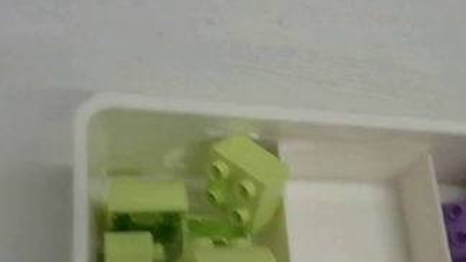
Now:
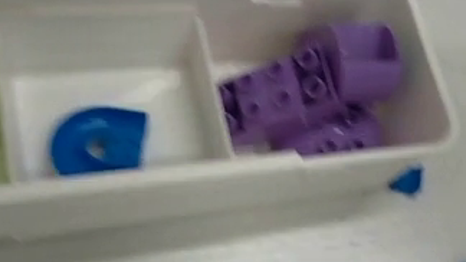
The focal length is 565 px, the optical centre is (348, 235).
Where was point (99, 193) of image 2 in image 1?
out of view
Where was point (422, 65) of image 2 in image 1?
out of view
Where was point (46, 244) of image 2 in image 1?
out of view
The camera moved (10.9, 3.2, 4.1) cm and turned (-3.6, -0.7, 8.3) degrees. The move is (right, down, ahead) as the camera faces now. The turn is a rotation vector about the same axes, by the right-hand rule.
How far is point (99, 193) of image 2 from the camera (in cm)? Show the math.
Same point in image 1: out of view, so can't triangulate
Depth ≈ 20.3 cm
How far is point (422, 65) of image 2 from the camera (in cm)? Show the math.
Same point in image 1: out of view, so can't triangulate
Depth ≈ 28.5 cm
